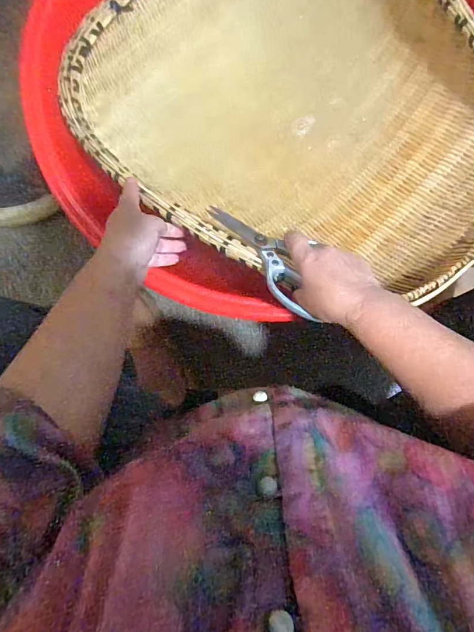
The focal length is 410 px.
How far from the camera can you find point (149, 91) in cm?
69.5

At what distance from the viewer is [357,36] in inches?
25.73

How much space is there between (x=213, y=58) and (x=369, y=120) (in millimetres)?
316

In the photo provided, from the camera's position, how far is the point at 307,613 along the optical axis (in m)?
0.178

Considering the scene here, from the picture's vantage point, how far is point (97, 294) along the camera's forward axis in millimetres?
383

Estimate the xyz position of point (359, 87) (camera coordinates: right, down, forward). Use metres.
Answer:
(0.218, -0.406, 0.664)

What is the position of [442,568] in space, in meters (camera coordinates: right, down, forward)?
(0.092, 0.110, 0.188)

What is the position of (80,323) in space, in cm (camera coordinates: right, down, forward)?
(-13.3, 0.3, 36.7)

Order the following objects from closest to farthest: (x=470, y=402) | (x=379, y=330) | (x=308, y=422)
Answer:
(x=308, y=422) → (x=470, y=402) → (x=379, y=330)

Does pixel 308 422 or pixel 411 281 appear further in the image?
pixel 411 281

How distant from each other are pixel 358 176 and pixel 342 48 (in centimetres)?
25.5

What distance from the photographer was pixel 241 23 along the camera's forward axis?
701mm

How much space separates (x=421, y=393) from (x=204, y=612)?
0.772 feet

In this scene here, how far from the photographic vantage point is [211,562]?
0.194 metres

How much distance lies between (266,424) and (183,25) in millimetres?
706

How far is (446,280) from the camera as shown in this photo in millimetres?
453

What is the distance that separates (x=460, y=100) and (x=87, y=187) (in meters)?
0.565

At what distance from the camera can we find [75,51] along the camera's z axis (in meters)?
0.579

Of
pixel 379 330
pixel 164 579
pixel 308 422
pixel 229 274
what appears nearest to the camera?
pixel 164 579

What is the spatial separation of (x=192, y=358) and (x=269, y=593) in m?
0.579

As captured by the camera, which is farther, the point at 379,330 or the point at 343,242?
the point at 343,242

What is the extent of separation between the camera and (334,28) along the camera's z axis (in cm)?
66.9

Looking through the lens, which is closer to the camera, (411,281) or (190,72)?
(411,281)
